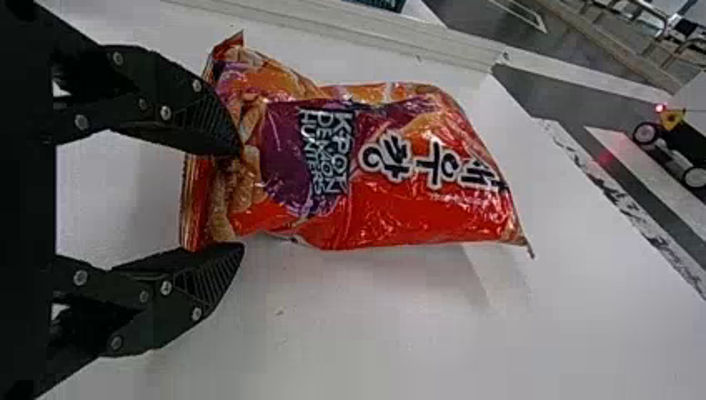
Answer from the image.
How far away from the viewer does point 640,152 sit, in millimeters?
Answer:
About 2952 millimeters.
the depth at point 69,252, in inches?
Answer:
About 6.7 inches.
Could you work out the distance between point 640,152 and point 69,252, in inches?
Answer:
About 147.0 inches.
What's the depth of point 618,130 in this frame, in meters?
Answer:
About 3.136 meters.
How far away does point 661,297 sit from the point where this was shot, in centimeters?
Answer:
About 31.1 centimeters.
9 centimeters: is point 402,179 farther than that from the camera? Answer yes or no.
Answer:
Yes.
